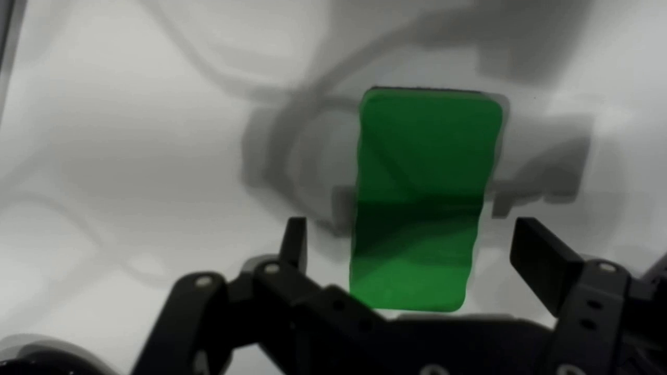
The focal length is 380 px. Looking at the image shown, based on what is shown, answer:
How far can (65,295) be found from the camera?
0.211 m

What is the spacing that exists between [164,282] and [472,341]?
0.563ft

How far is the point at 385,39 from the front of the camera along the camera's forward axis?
0.155 m

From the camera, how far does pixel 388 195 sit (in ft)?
0.528

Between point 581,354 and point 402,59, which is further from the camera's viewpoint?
point 402,59

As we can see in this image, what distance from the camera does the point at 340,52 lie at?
0.518ft

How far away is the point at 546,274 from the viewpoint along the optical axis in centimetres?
13.4

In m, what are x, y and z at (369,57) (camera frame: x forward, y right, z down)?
(0.158, 0.014, -0.054)

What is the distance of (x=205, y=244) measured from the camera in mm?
196

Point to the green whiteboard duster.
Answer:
(427, 151)

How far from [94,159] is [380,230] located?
0.449 feet

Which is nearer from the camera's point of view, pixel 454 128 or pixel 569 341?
pixel 569 341

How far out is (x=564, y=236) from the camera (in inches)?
7.43

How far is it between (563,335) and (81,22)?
0.642ft

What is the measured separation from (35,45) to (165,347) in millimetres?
150

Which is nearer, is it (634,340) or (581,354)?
(581,354)

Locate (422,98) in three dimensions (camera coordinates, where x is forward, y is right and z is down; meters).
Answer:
(0.147, 0.033, -0.035)

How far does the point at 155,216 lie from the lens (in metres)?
0.190
